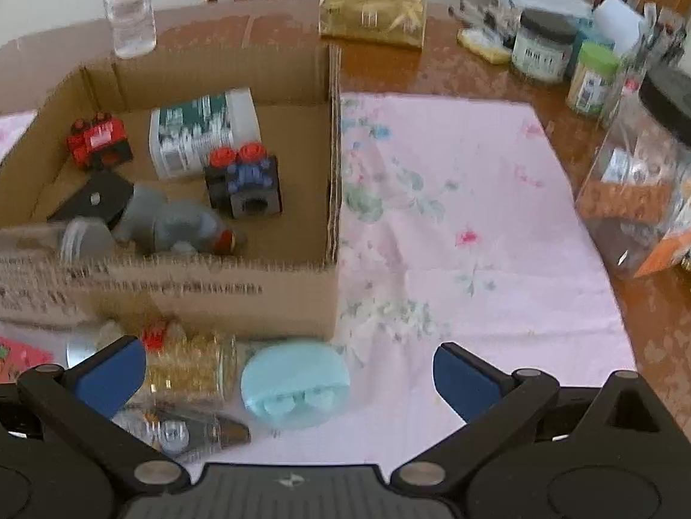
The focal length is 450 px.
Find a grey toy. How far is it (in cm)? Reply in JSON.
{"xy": [174, 224], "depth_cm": 24.8}
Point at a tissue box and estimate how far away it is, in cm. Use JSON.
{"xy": [373, 13], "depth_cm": 48.7}
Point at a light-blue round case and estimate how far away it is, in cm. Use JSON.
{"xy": [294, 383], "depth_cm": 22.9}
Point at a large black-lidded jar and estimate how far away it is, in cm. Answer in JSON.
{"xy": [667, 182], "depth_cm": 23.8}
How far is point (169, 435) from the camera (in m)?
0.224
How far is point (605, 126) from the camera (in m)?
0.397
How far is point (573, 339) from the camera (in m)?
0.252
